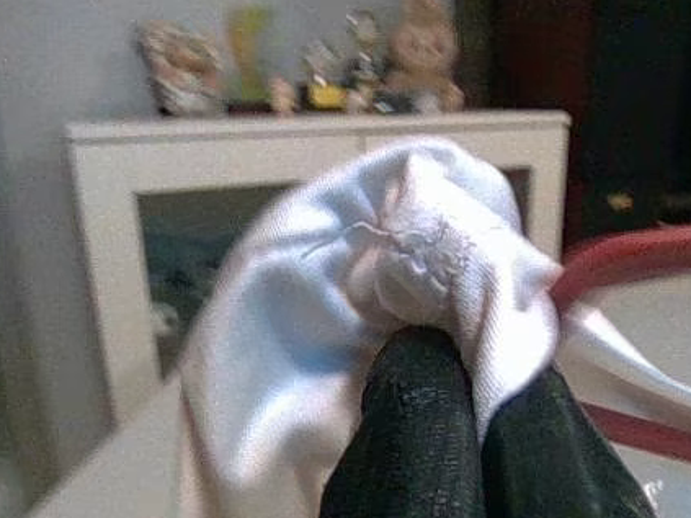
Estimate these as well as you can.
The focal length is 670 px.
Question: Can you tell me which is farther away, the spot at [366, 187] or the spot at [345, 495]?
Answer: spot at [366, 187]

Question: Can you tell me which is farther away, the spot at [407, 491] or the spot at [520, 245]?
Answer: spot at [520, 245]

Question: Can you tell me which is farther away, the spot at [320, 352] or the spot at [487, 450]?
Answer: spot at [320, 352]

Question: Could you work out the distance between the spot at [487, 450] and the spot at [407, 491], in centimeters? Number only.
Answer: 1.1

